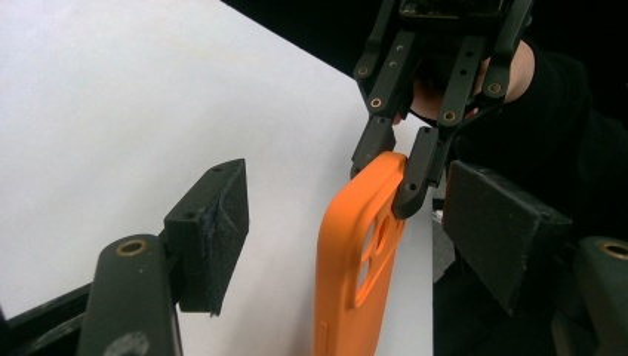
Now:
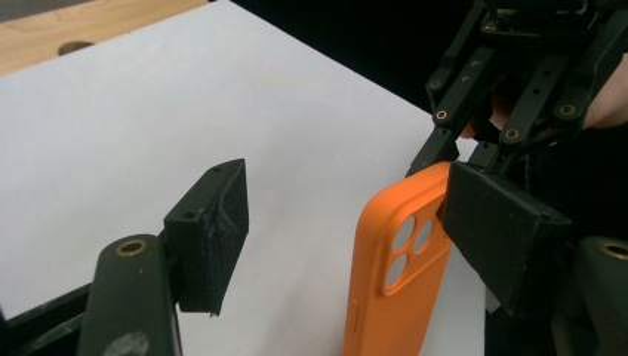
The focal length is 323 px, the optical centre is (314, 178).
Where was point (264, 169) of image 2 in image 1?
[205, 153]
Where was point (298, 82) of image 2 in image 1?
[240, 58]
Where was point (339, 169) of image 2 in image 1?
[288, 151]
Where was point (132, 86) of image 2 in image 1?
[37, 58]
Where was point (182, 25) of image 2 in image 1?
out of view
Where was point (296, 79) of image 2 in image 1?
[239, 54]
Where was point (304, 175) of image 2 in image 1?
[250, 159]
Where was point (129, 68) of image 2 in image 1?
[31, 36]
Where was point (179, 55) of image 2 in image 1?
[98, 23]
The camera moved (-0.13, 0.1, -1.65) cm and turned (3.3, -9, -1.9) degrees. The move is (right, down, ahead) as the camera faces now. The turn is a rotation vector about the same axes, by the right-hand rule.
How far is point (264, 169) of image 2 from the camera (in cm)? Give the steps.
Match in image 1: (205, 153)
Lens distortion: small
Without the rotation = (205, 153) rotated by (-3.3, 9, 1.9) degrees = (260, 170)
Parallax in x = 260 - 264 = -4 px, too small to triangulate
Depth by eye ≈ 32.8 cm
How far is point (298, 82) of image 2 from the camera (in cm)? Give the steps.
Match in image 1: (240, 58)
Lens distortion: small
Without the rotation = (240, 58) rotated by (-3.3, 9, 1.9) degrees = (296, 80)
Parallax in x = 296 - 298 = -2 px, too small to triangulate
Depth by eye ≈ 44.7 cm
